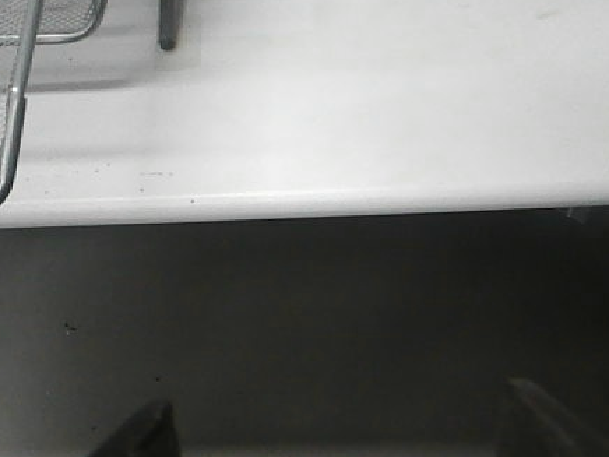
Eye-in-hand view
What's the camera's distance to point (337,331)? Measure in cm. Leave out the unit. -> 114.9
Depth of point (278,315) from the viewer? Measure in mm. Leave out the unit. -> 1173
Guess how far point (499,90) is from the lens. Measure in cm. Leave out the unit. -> 42.0
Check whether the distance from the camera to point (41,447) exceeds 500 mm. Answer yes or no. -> yes
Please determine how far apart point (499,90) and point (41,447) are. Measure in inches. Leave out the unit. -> 39.9
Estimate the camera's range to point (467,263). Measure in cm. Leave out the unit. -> 116.4
